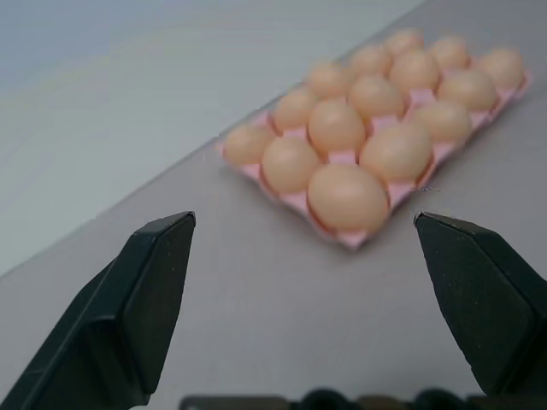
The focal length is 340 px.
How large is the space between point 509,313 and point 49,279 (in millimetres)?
264

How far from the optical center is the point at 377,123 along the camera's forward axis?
237 millimetres

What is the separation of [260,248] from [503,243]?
0.161 m

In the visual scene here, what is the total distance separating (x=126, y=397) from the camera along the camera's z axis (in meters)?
0.066

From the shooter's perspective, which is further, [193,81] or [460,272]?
[193,81]

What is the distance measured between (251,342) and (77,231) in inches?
6.80

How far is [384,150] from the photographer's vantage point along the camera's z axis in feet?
0.681

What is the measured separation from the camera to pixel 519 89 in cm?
25.9

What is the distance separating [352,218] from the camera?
0.634 feet

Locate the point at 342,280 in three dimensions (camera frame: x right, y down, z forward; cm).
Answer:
(4.0, 4.3, 19.8)

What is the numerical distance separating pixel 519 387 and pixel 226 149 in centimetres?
21.1

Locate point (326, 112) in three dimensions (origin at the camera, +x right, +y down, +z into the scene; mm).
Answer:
(36, -65, 232)

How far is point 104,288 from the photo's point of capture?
63mm

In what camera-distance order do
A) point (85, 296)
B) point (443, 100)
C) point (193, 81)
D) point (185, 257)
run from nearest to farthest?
point (85, 296) → point (185, 257) → point (443, 100) → point (193, 81)

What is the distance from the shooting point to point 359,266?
20.2 cm

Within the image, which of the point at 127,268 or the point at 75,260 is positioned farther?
the point at 75,260

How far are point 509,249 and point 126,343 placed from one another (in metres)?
0.081

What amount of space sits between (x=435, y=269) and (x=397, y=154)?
126mm

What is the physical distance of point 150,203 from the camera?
270mm

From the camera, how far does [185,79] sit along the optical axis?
16.26 inches

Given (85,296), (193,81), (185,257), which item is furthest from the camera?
(193,81)

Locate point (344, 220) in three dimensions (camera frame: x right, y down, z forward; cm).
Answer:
(4.1, 0.8, 19.5)

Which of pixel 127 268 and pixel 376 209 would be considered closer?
pixel 127 268
